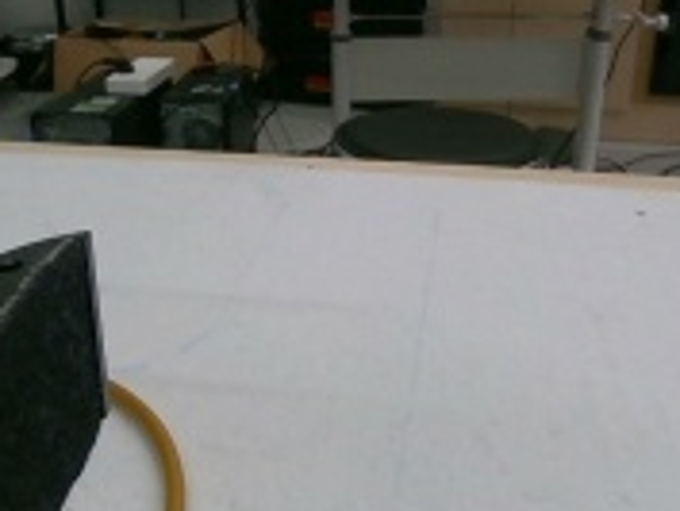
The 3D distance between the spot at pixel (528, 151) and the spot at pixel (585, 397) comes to 1.0 m.
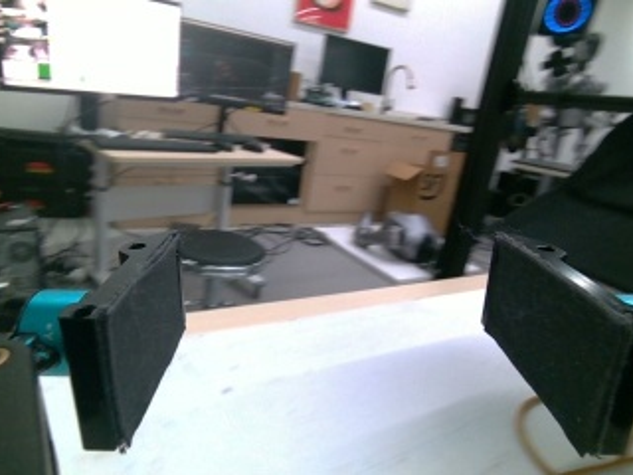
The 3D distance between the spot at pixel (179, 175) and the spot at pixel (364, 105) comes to 1.8 m.
